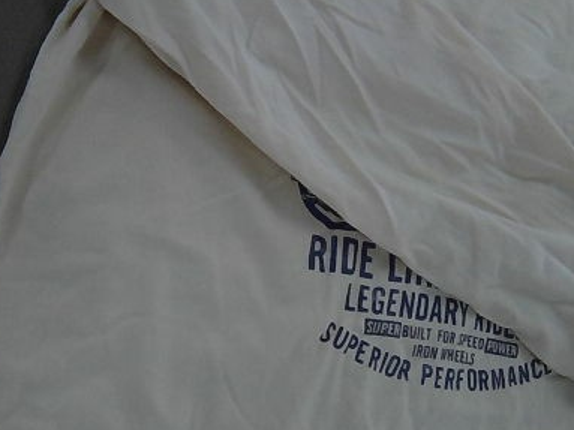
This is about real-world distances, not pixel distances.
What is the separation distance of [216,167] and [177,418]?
0.346 feet

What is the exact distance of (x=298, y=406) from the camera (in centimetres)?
29.5

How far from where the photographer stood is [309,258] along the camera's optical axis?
1.011 feet

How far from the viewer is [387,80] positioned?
1.085ft

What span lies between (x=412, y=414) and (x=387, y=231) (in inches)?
3.34

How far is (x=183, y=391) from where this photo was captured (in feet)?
0.910

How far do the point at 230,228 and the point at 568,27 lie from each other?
0.223 metres

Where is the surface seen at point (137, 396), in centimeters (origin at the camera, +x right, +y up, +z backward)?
(-5.9, -7.2, -27.0)

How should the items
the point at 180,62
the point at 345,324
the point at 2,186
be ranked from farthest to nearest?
1. the point at 345,324
2. the point at 180,62
3. the point at 2,186

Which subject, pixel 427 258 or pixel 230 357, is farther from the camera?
pixel 427 258

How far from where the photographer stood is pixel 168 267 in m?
0.282

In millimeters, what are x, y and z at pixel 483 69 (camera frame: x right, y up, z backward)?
(96, 71, -350)

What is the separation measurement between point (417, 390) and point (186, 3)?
7.77 inches

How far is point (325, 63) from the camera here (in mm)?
320

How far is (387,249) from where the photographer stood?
315mm

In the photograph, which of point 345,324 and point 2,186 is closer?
point 2,186

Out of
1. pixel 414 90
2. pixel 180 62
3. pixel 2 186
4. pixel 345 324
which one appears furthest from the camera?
pixel 414 90

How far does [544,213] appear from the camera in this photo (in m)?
0.360

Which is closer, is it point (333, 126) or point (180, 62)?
point (180, 62)

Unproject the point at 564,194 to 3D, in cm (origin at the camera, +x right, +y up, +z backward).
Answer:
(14.3, 1.1, -36.5)

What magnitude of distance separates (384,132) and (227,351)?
124 millimetres

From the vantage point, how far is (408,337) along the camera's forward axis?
32.2 cm

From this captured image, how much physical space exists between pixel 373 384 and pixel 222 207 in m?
0.105
